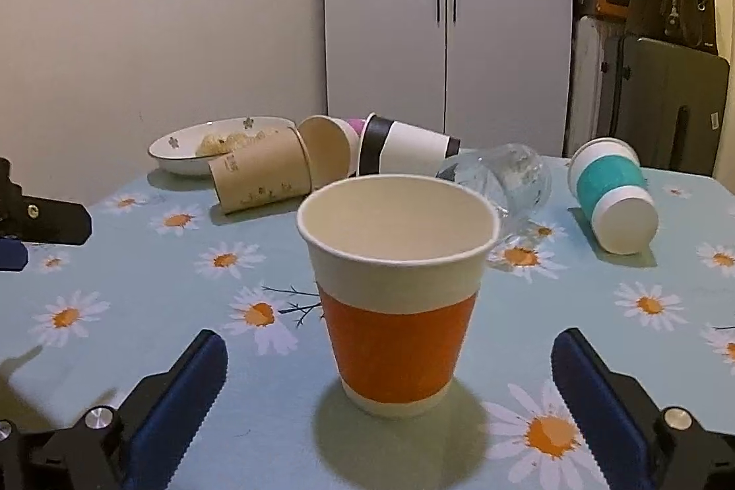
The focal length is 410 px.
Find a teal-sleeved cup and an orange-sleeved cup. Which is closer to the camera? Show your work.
Teal-sleeved cup: at (609, 185), depth ≈ 28.4 cm
Orange-sleeved cup: at (396, 247), depth ≈ 18.2 cm
Compare the depths: 18.2 < 28.4
Closer: orange-sleeved cup
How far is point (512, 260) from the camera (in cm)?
28.6
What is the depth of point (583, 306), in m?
0.235
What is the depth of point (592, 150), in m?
0.327
